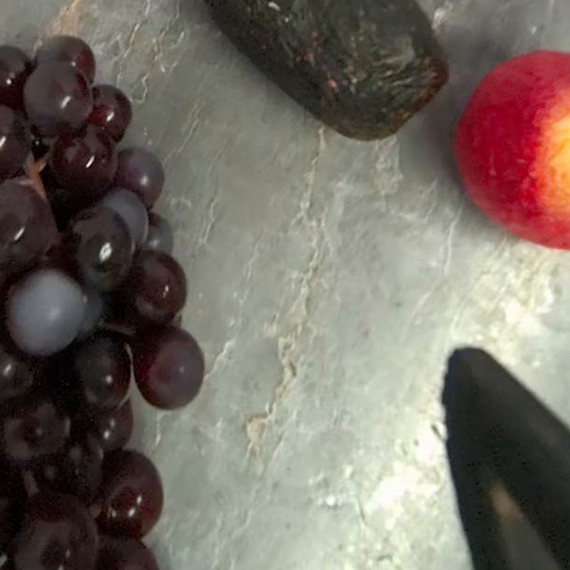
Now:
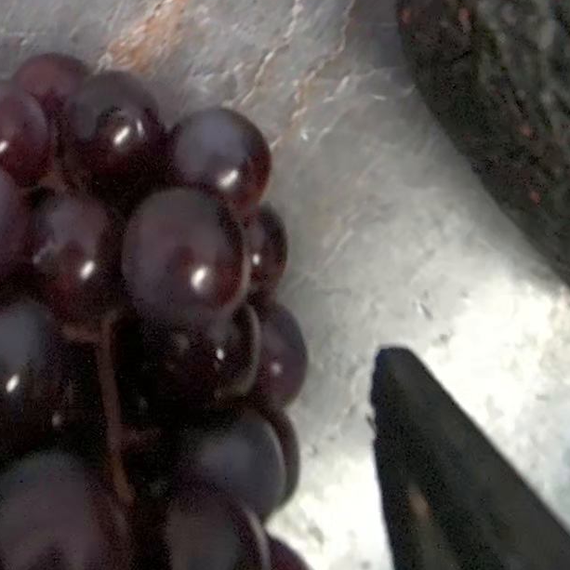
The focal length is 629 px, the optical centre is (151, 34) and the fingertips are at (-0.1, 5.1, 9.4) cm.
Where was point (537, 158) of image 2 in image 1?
[257, 22]
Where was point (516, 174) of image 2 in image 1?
[254, 37]
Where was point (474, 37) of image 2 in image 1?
out of view
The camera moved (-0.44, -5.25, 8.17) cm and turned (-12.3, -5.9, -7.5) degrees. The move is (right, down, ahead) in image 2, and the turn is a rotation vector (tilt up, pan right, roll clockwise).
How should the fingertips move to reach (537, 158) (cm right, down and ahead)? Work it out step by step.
In image 1: (257, 22)
Lens distortion: small
With the camera's turn undone = (257, 22) rotated by (12.3, 5.9, 7.5) degrees = (339, -98)
Shift in y = -98 - 158 = -256 px
Pixels from centre = -98 - 34 = -132 px
Depth = (focal length · move down - pixels from centre · move ahead) / shift = (629 · (-5.25) - (-132) · 8.17) / (-256) = (-3302.25 - (-1078.44)) / (-256) = -2223.81 / (-256) = 8.7 cm
Right of the camera = (x - centre x) · depth / focal length = (537 - 151) · 8.7 / 629 = 5.3 cm
Down from the camera = (y - centre y) · depth / focal length = (158 - 34) · 8.7 / 629 = 1.7 cm
From the fingertips = (right, down, depth) - fingertips = (5.3, 1.7, 8.7) - (-0.1, 5.1, 9.4) = (5.4, -3.4, -0.7) cm
Between the fingers? no
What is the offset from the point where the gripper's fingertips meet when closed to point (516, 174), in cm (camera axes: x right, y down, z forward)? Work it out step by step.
In image 1: (254, 37)
Lens distortion: small
With the camera's turn undone = (254, 37) rotated by (12.3, 5.9, 7.5) degrees = (333, -83)
Shift in y = -83 - 174 = -257 px
Pixels from centre = -83 - 34 = -117 px
Depth = (focal length · move down - pixels from centre · move ahead) / shift = (629 · (-5.25) - (-117) · 8.17) / (-257) = (-3302.25 - (-955.89)) / (-257) = -2346.36 / (-257) = 9.1 cm
Right of the camera = (x - centre x) · depth / focal length = (516 - 151) · 9.1 / 629 = 5.3 cm
Down from the camera = (y - centre y) · depth / focal length = (174 - 34) · 9.1 / 629 = 2.0 cm
From the fingertips = (right, down, depth) - fingertips = (5.3, 2.0, 9.1) - (-0.1, 5.1, 9.4) = (5.4, -3.1, -0.3) cm
Between the fingers? no
